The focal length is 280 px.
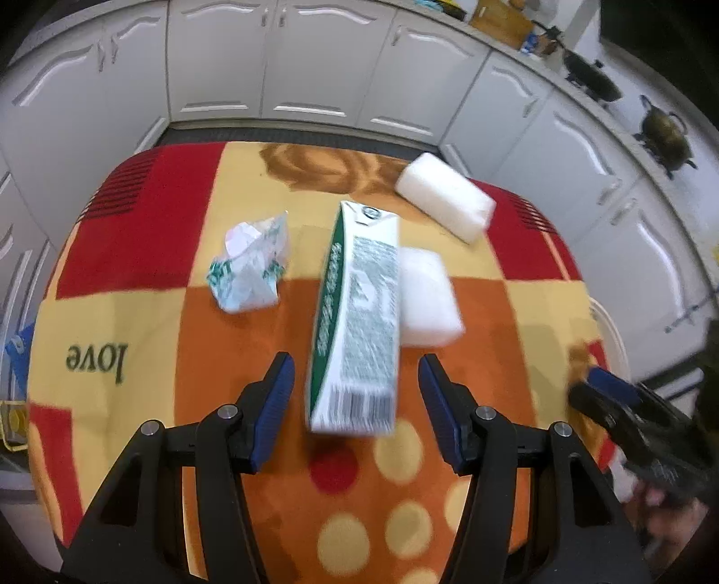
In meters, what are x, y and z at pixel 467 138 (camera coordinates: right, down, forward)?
(0.527, -0.727, 1.078)

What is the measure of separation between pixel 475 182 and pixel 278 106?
1129 millimetres

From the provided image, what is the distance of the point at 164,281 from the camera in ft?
0.502

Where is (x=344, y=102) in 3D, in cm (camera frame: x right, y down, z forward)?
(-5.1, -88.2, 105.8)

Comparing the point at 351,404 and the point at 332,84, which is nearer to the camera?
the point at 351,404

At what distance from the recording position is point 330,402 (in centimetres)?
10.1

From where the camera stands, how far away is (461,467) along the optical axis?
63 millimetres

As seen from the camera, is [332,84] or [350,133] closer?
[332,84]

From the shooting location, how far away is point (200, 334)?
0.477 feet

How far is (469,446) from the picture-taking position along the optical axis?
0.218ft

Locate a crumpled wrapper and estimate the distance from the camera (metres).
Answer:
[252, 265], 0.147 metres

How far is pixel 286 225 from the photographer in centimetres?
15.8

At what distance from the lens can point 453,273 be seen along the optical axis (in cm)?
21.9

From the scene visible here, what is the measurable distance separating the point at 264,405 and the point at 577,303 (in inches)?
13.89

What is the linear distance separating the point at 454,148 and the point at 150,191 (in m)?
1.362

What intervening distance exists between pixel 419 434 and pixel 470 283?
0.130 metres

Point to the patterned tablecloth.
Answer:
(148, 252)

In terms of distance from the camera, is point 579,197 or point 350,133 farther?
point 350,133

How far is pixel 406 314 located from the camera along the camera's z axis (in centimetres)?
15.1
